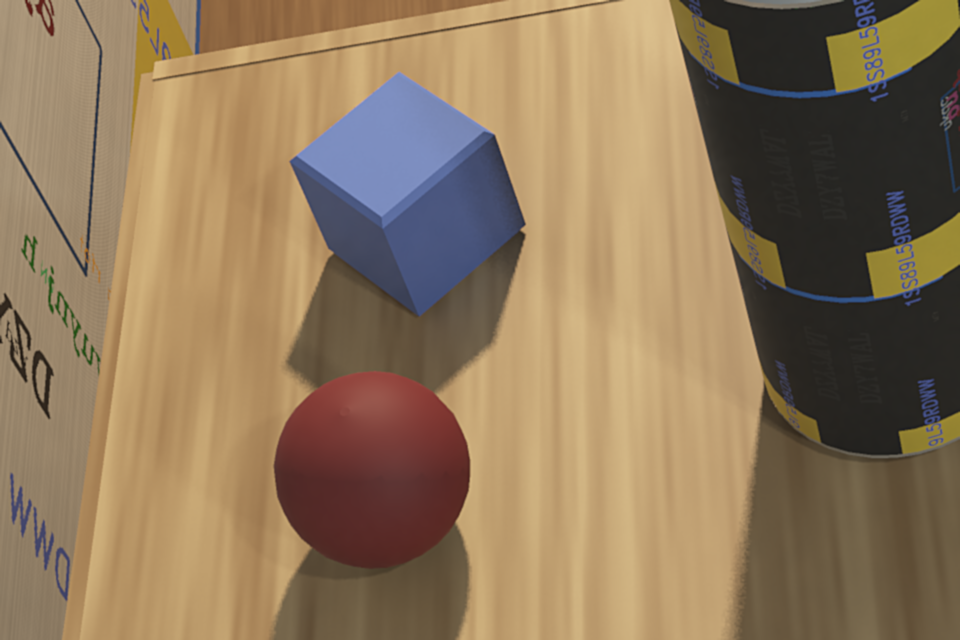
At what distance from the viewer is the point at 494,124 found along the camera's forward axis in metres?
0.567

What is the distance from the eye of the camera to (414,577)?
0.491 m

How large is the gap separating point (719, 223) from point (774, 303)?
0.081 metres

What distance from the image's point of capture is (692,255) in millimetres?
527

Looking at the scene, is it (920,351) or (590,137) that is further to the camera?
(590,137)

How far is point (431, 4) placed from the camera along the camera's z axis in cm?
117.8

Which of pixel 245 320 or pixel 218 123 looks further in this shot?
pixel 218 123

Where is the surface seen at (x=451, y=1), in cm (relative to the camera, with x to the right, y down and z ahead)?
(-1.4, -15.6, 117.6)

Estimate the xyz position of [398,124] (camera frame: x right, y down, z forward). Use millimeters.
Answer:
(-18, -43, 527)

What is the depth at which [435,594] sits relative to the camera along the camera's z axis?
48.7 cm

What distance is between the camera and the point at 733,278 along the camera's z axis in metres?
0.520

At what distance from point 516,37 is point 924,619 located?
19.5 cm

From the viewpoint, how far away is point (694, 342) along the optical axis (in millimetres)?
512

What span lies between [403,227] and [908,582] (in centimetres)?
13.2

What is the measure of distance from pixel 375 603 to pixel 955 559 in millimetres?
117

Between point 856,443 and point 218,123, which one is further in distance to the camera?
point 218,123

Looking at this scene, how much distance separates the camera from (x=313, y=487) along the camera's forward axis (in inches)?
18.46

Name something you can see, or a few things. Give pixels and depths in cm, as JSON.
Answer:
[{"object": "cube", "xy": [409, 192], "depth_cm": 51.3}]
